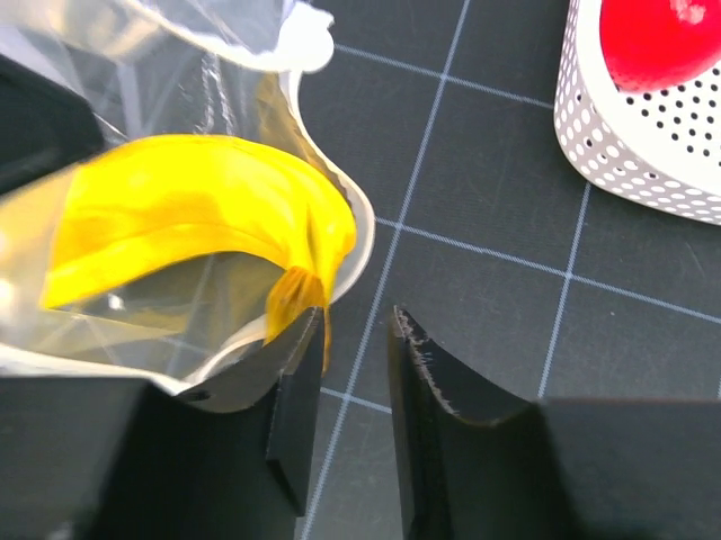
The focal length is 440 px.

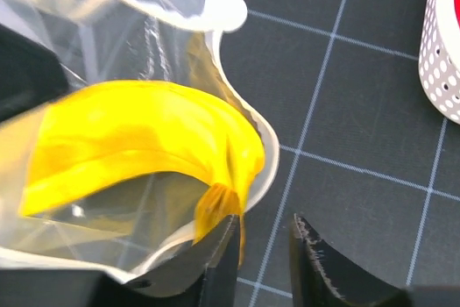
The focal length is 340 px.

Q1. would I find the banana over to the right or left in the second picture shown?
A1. left

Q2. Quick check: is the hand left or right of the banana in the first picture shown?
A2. right

